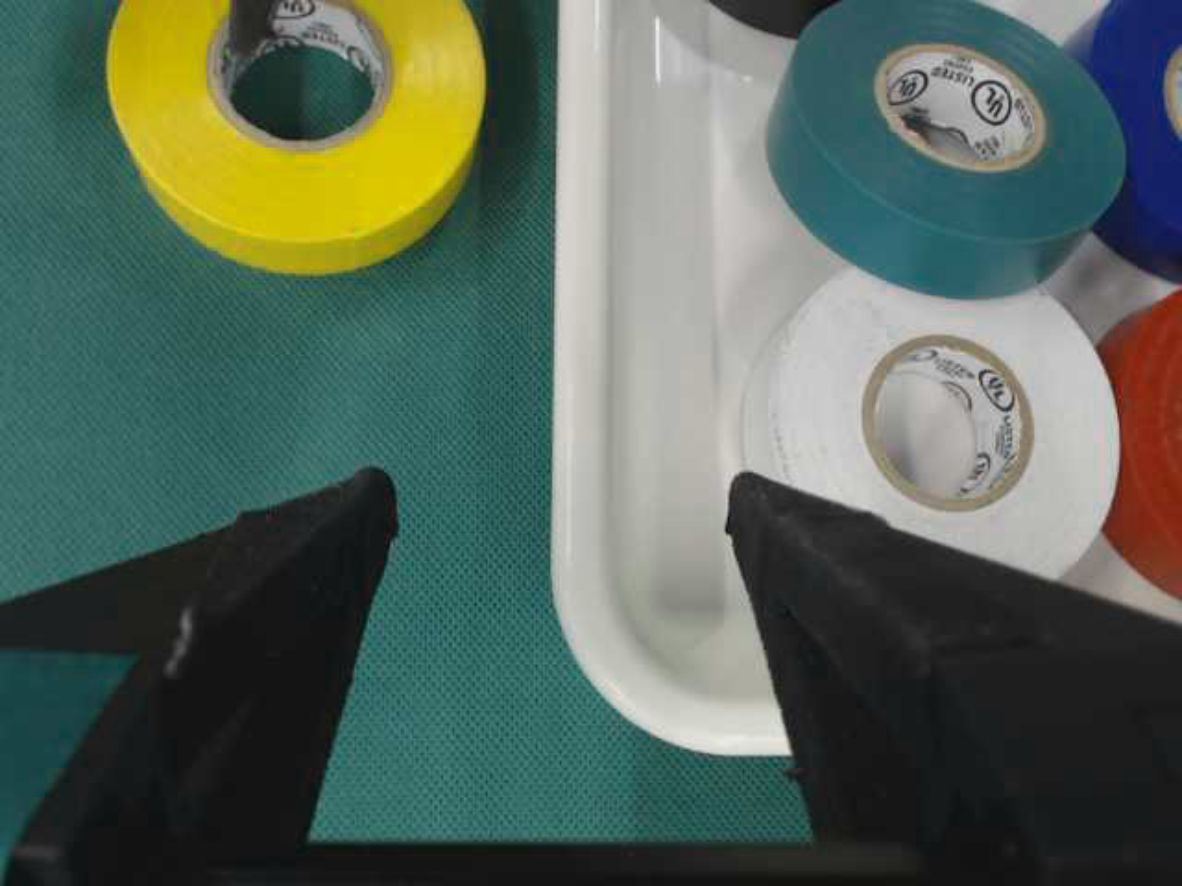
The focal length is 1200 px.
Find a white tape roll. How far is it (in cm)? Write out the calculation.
Position in the image: (957, 419)
Edges: (771, 343), (1118, 459)
Apparent span = √((1118 − 771)² + (459 − 343)²) = 366 px
Physical span ≈ 7.6 cm
Depth = focal length × physical span ÷ apparent span = 1200 × 7.6 ÷ 366 = 24.9 cm
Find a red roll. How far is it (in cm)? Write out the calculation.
Position in the image: (1142, 349)
Edges: (1140, 312), (1140, 573)
Apparent span = 573 − 312 = 261 px
Physical span ≈ 5.7 cm
Depth = focal length × physical span ÷ apparent span = 1200 × 5.7 ÷ 261 = 26.2 cm
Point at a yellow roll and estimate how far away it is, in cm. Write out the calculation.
Position in the image: (335, 203)
Edges: (124, 137), (475, 137)
Apparent span = 475 − 124 = 351 px
Physical span ≈ 6.8 cm
Depth = focal length × physical span ÷ apparent span = 1200 × 6.8 ÷ 351 = 23.2 cm
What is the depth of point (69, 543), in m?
0.232
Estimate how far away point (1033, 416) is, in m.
0.250
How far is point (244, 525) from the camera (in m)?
0.124
